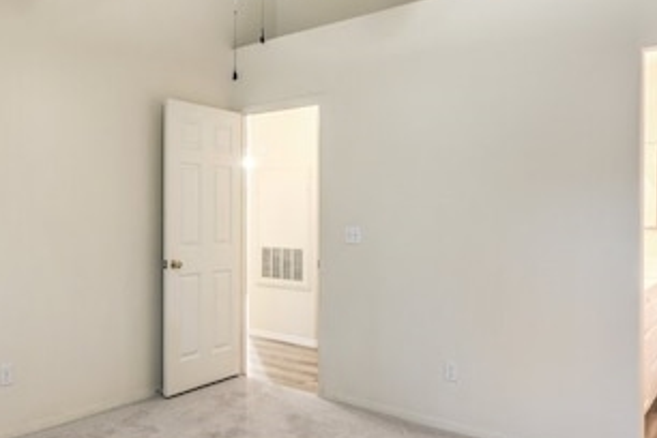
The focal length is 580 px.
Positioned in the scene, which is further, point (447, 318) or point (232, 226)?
point (232, 226)

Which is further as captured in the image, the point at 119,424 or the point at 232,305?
the point at 232,305

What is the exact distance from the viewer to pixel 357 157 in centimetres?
399

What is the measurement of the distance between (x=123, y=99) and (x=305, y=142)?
234 cm

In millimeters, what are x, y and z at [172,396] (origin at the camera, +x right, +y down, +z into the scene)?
(-1113, 1246, 3966)

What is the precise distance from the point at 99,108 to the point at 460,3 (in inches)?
91.8

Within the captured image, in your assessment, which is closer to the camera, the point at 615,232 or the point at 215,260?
the point at 615,232

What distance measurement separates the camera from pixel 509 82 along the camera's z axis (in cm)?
344

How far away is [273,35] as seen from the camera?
480 centimetres

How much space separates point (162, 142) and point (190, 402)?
1831 millimetres

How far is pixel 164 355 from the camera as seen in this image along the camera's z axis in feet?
12.9

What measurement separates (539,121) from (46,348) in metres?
3.15

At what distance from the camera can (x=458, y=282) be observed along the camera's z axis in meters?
3.62

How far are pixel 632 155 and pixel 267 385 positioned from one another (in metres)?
2.83

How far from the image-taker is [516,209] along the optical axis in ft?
11.2

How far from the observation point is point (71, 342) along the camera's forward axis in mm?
3479

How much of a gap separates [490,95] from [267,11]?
7.18ft

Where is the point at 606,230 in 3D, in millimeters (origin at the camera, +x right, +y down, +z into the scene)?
(1381, 59, 3186)

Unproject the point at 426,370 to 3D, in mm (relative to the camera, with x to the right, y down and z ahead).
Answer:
(575, 938, 3720)

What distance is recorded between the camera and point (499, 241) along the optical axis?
3.48 metres

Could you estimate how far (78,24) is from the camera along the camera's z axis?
11.4 ft
